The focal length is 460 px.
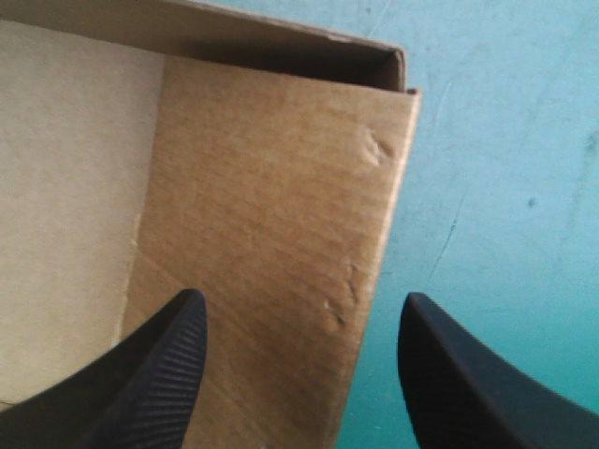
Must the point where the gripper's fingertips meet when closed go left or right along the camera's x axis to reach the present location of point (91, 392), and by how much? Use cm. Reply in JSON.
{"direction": "left", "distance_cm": 3.4}

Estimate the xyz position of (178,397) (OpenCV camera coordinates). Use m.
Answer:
(-0.025, 0.041, 0.098)

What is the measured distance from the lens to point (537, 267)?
8.66 inches

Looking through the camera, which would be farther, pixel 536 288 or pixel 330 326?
pixel 536 288

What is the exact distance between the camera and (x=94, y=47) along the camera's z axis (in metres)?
0.199

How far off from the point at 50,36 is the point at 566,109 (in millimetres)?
228

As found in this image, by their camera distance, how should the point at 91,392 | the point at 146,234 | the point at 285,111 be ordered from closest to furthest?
the point at 91,392
the point at 285,111
the point at 146,234

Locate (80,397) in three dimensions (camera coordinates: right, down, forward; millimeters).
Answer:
(-33, 30, 71)

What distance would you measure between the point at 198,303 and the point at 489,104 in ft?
0.531

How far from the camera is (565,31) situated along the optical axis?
0.205 metres

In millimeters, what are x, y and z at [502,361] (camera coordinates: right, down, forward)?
(38, 30, 87)

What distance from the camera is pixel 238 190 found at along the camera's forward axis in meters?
0.139

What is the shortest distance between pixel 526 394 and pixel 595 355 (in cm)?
19.2

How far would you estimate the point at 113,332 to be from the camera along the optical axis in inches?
8.64

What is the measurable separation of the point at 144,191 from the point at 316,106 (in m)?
0.121

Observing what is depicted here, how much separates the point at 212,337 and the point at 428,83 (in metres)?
0.141

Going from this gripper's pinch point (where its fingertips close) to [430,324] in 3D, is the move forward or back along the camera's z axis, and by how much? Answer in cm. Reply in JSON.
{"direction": "back", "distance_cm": 2.3}

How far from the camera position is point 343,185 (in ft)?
0.353

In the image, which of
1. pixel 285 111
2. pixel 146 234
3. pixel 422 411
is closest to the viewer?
pixel 422 411

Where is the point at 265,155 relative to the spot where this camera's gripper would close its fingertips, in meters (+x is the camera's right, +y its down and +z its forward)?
(-0.011, -0.045, 0.008)

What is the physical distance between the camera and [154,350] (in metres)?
0.087

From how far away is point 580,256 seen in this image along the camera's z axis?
22.0cm

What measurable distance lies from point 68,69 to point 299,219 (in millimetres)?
144

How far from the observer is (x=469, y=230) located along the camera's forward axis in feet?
0.711

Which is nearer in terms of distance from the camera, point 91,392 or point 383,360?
point 91,392

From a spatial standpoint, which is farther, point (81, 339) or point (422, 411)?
point (81, 339)

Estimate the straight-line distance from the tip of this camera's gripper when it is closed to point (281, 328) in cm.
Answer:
0.7
